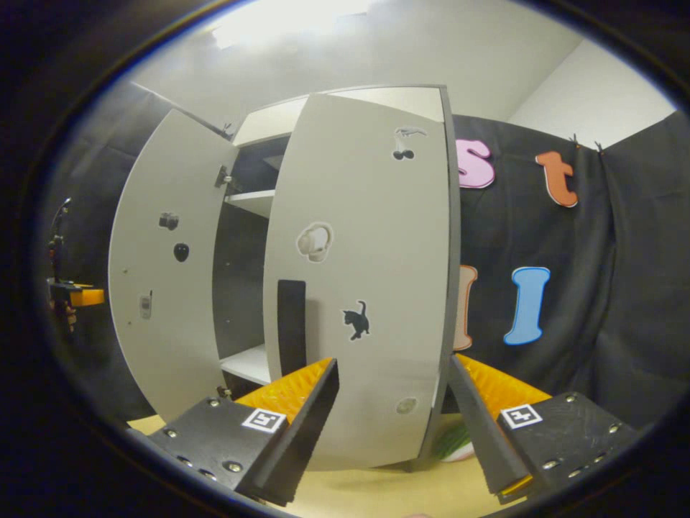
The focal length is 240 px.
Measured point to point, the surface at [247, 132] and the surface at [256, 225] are 33.7 cm apart.
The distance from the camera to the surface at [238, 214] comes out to 62.7 cm.
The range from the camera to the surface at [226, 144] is 50.3 cm.
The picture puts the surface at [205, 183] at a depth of 47.3 cm.
